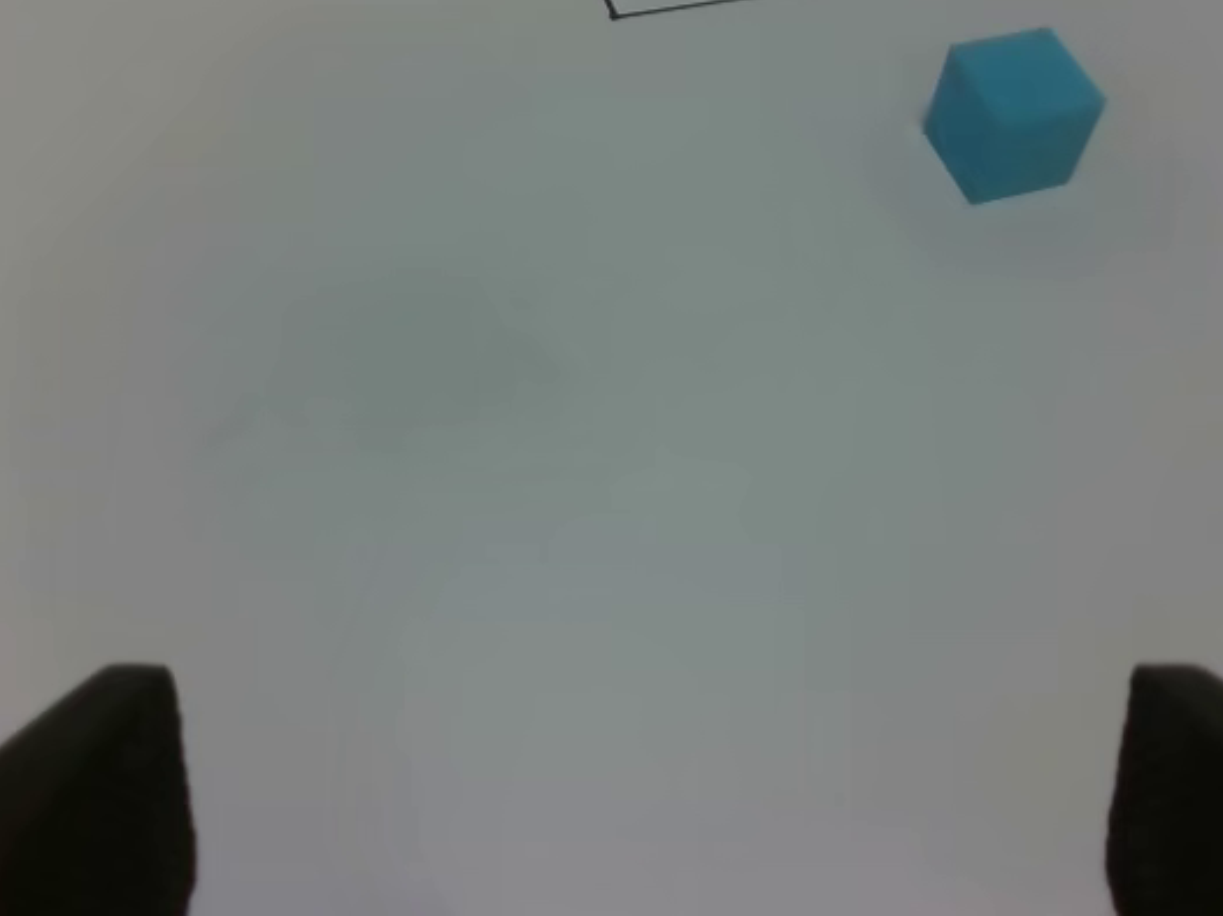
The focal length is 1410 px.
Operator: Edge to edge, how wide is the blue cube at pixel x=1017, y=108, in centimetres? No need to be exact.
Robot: 6
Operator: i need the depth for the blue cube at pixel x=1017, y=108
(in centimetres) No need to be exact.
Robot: 44
